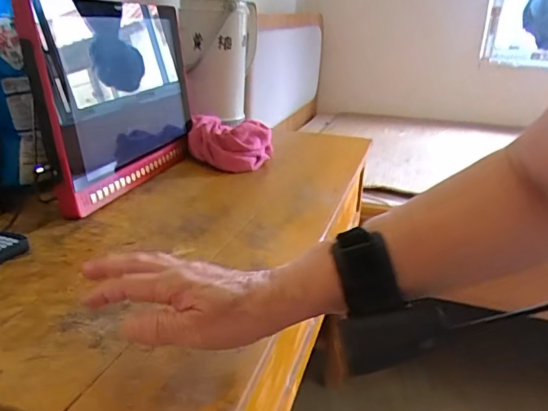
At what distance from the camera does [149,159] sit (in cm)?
81.8

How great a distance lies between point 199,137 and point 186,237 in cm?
32.7

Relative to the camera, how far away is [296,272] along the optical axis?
344 millimetres

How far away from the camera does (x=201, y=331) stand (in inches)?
12.93

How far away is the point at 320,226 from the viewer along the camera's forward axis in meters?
0.671

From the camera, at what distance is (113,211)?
0.665 meters

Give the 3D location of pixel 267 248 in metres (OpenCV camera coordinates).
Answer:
(-0.008, 0.051, 0.591)

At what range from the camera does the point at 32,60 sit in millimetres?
565

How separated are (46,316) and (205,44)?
72.8 centimetres

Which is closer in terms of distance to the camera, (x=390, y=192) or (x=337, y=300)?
(x=337, y=300)

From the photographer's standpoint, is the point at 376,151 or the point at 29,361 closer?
the point at 29,361

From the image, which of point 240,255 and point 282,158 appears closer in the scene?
point 240,255

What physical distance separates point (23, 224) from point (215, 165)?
0.352 meters

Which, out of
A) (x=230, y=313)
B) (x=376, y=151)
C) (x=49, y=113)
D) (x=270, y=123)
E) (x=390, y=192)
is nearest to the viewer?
(x=230, y=313)

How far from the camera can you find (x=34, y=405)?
0.341 meters

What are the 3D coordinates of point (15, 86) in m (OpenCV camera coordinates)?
(-0.349, -0.160, 0.658)

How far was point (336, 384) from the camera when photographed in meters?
1.426

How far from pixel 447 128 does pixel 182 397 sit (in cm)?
184.5

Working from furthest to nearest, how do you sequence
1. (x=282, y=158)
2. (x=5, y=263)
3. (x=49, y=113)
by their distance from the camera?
1. (x=282, y=158)
2. (x=49, y=113)
3. (x=5, y=263)

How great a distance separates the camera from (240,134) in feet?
2.836

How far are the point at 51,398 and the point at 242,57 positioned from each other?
915mm

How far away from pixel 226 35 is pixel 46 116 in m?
0.545

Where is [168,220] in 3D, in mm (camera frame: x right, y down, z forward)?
(-141, 20, 658)
